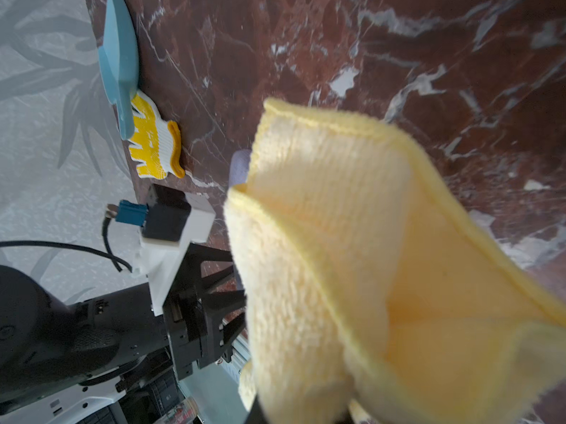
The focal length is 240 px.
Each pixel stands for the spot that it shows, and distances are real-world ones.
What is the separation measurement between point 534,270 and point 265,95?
0.712 feet

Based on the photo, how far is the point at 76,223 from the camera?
59.0 centimetres

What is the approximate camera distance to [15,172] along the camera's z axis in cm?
50.5

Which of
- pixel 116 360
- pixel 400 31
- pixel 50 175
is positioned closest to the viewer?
pixel 400 31

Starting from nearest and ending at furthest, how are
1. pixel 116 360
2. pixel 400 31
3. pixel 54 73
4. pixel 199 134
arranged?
pixel 400 31, pixel 116 360, pixel 199 134, pixel 54 73

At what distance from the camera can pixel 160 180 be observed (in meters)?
0.45

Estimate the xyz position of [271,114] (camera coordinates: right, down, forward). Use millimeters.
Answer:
(-3, -23, 61)

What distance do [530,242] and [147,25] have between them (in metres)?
0.44

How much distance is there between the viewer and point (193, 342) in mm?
207

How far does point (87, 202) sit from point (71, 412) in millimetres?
413

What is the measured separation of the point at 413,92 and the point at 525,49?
4.7 centimetres

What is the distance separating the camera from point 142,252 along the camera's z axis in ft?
0.62

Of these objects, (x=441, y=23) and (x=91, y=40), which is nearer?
(x=441, y=23)

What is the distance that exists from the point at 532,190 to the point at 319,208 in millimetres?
128

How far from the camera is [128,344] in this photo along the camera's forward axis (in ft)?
0.66

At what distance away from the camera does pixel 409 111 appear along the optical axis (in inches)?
5.45

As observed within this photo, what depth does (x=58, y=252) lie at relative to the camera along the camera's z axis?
1.903 ft

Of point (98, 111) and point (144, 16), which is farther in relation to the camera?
point (98, 111)

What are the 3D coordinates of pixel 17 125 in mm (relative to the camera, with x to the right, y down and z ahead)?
(-500, -154, 489)

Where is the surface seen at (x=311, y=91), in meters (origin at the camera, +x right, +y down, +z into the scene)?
(0.022, -0.086, 0.182)

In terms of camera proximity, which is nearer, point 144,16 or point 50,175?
point 144,16

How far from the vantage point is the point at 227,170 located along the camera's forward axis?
0.29m
